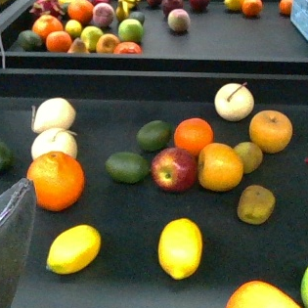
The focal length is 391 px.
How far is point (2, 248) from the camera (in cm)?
8.2
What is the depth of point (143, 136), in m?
0.80
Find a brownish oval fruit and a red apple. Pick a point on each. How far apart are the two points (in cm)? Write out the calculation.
Brownish oval fruit: at (254, 202), depth ≈ 63.5 cm
Red apple: at (173, 168), depth ≈ 67.7 cm
Difference across the image ≈ 14.0 cm
Depth difference = 67.7 - 63.5 = 4.2 cm
Distance = √(difference across the image² + depth difference²) = √(14.0² + 4.2²) = 14.6 cm
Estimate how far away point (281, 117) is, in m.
0.81
